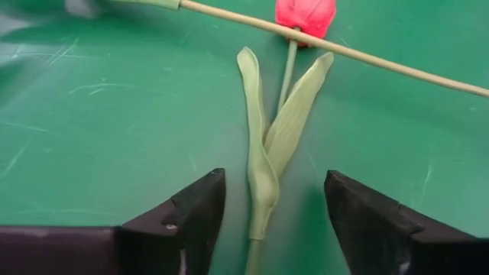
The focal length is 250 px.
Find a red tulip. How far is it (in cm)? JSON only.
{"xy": [308, 14], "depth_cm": 13.2}
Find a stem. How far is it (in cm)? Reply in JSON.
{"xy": [293, 45], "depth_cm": 13.4}
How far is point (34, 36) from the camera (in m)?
0.127
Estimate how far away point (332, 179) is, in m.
0.098
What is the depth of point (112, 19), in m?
0.139
